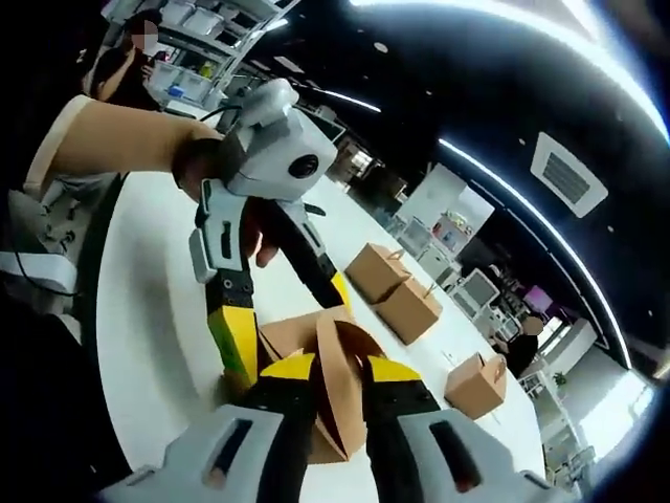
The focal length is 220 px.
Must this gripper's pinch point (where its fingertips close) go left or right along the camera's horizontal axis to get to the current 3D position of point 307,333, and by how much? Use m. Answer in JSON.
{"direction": "left", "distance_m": 0.034}

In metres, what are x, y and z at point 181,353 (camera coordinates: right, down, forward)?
(-0.134, 0.085, 0.136)

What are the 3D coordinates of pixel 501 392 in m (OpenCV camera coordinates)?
(0.292, 0.252, 0.259)

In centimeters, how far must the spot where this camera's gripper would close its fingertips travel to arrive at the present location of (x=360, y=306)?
27.5

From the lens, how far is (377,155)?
197.43 inches

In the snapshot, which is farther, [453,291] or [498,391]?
[453,291]

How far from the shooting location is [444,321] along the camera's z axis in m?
0.65

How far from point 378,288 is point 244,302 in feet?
1.07

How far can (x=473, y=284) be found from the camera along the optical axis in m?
2.26

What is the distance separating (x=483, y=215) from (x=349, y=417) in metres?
4.29

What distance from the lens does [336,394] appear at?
0.357ft

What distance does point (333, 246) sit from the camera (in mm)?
543

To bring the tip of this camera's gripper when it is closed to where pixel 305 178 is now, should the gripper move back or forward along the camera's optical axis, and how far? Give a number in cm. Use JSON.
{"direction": "forward", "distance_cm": 5.7}

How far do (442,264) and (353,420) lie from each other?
10.500 ft

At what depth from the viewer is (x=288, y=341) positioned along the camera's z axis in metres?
0.13

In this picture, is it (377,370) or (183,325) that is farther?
(183,325)

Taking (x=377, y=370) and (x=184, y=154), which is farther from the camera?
(x=184, y=154)

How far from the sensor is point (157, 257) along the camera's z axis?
0.18 metres

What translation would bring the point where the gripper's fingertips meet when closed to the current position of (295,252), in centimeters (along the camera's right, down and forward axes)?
(-5.5, -5.6, 8.5)

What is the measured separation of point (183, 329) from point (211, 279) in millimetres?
79

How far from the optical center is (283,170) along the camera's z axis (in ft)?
0.54

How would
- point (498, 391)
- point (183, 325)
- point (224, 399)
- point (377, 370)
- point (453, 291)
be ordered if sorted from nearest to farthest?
1. point (377, 370)
2. point (224, 399)
3. point (183, 325)
4. point (498, 391)
5. point (453, 291)

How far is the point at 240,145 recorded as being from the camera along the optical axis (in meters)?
0.15

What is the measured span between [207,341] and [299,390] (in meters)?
0.14

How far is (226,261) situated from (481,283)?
2.72 m

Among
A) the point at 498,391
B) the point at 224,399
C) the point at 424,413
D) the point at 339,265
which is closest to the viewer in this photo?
the point at 424,413

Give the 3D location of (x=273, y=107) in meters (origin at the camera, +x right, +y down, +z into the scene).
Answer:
(-0.051, -0.112, 0.138)
